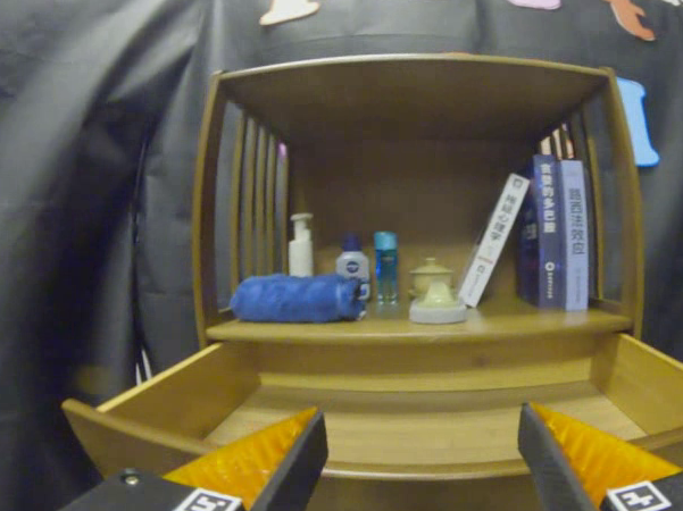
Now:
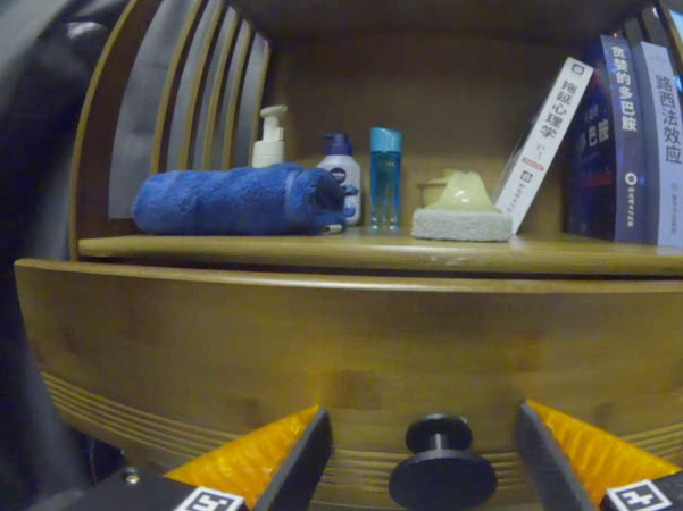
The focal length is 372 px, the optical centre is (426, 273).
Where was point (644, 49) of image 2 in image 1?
[563, 165]
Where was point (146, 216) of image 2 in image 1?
[245, 311]
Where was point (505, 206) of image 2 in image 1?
[466, 292]
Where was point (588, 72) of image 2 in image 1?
[525, 184]
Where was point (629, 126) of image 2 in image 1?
[549, 229]
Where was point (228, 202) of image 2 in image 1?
[303, 306]
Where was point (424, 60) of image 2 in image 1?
[408, 165]
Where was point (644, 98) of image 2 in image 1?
[561, 206]
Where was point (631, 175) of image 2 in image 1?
[549, 264]
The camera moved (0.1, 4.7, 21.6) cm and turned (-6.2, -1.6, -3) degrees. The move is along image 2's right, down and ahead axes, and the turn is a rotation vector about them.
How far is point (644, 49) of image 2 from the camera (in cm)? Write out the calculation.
Same point in image 1: (563, 165)
Lens distortion: too large to triangulate
Depth ≈ 27.0 cm
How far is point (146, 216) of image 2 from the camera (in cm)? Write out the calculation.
Same point in image 1: (245, 311)
Lens distortion: too large to triangulate
Depth ≈ 23.6 cm
